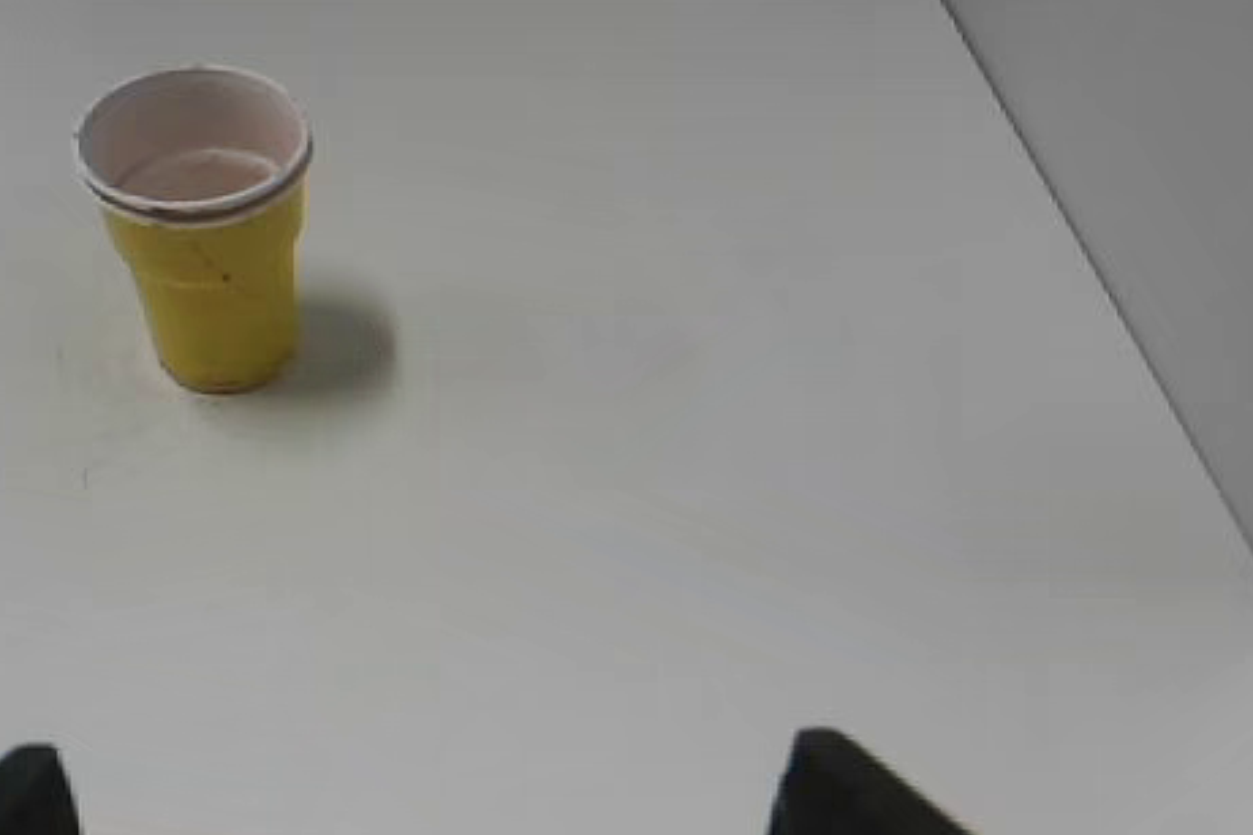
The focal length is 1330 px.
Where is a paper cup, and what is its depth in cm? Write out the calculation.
Position in the image: (205, 227)
Endpoints: (161, 71), (285, 366)
Apparent span = √((285 − 161)² + (366 − 71)²) = 320 px
Physical span ≈ 9.8 cm
Depth = focal length × physical span / apparent span = 1330 × 9.8 / 320 = 40.7 cm
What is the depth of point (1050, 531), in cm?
41.8
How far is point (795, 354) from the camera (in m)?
0.46
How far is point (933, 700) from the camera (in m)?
0.38
